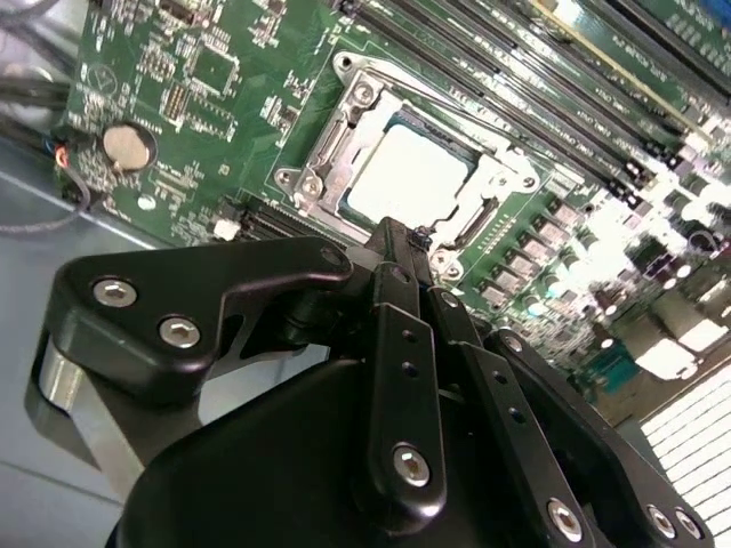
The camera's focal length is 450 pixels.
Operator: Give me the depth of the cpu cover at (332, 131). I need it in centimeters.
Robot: About 18.8 centimeters from the camera.
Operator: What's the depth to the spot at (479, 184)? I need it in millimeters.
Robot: Roughly 195 millimeters from the viewpoint.
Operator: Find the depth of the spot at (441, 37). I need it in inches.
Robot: The spot at (441, 37) sits about 6.7 inches away.
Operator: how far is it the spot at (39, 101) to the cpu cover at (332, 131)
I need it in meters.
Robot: Best guess: 0.136 meters.
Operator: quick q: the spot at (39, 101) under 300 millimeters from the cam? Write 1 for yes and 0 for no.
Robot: 1
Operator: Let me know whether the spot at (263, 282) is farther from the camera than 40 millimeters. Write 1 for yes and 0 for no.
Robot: 1
